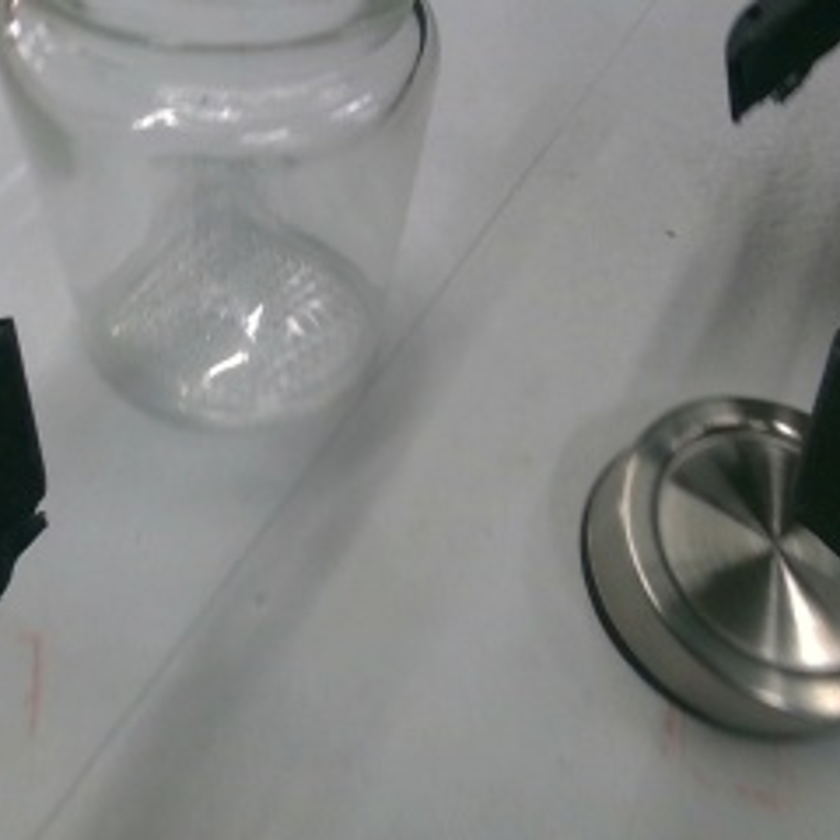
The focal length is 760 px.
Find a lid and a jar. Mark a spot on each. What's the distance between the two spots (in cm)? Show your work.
Lid: pixel (733, 586), depth ~ 15.2 cm
Jar: pixel (215, 211), depth ~ 21.3 cm
Gap in the image plane ~ 14.9 cm
Depth gap = 21.3 - 15.2 = 6.1 cm
Distance = sqrt(gap in the image plane**2 + depth gap**2) = sqrt(14.9**2 + 6.1**2) = 16.1 cm
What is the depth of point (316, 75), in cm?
25.1
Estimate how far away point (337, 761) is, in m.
0.14
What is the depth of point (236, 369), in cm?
18.6
